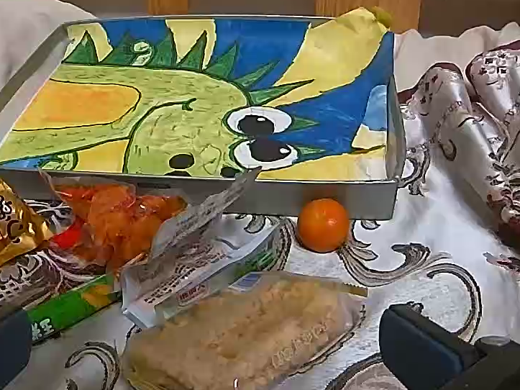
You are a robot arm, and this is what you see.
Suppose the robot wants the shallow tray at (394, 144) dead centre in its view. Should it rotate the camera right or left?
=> right
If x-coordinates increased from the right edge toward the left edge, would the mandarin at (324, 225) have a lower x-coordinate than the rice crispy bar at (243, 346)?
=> yes
